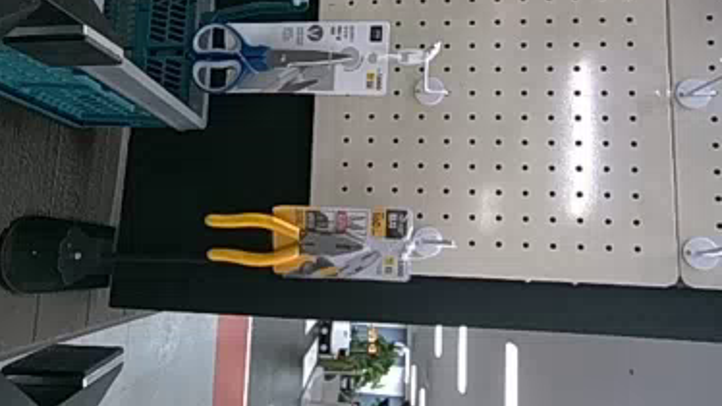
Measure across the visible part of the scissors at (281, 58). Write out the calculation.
True span ≈ 16.4 cm
Endpoints: (195, 58), (352, 58)
Apparent span = 352 - 195 = 157 px
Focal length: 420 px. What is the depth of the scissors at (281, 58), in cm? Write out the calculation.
Distance from the camera = focal length · true span / apparent span = 420 · 16.4 / 157 = 43.9 cm
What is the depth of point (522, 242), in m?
0.461
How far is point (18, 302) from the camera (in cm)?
41.3
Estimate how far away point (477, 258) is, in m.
0.465
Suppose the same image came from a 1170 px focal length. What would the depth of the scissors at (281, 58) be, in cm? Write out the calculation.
Distance from the camera = focal length · true span / apparent span = 1170 · 16.4 / 157 = 122.2 cm
